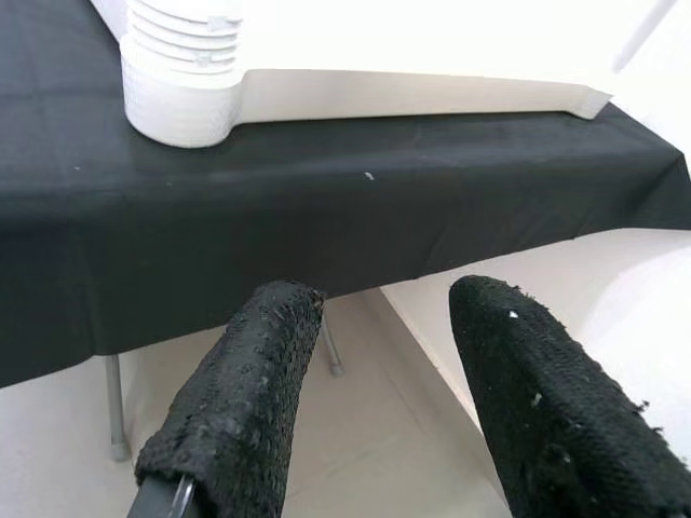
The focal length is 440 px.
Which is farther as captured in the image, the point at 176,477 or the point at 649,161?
the point at 649,161

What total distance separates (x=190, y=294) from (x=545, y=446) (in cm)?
23.9

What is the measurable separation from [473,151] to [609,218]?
0.297 metres

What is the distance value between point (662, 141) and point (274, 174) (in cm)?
55.3

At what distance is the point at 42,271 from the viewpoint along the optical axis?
208mm

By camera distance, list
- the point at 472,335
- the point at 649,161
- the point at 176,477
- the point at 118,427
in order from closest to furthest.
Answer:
the point at 176,477, the point at 472,335, the point at 649,161, the point at 118,427

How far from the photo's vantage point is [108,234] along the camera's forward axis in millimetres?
212

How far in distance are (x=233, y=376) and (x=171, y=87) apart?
17.7cm

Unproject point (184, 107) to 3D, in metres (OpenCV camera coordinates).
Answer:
(-0.077, -0.070, 0.205)

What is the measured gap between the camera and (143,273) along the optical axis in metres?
0.238

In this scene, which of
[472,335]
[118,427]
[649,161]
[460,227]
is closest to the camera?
[472,335]

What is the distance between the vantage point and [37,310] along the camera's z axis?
0.725 feet

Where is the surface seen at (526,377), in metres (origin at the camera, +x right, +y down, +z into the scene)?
(0.027, 0.018, 0.067)

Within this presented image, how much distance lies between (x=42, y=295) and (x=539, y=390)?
0.236 meters

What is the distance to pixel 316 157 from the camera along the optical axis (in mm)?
268

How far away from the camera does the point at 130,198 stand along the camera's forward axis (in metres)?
0.211

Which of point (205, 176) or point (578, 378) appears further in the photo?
point (205, 176)

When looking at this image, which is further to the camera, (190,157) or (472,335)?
(190,157)

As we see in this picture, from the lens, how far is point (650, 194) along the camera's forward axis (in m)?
0.565

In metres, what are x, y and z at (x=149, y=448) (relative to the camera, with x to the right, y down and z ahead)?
(-0.025, 0.024, 0.055)

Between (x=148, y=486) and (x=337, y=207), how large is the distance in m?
0.234

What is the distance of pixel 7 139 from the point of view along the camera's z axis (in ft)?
0.661

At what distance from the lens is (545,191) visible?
0.415 metres
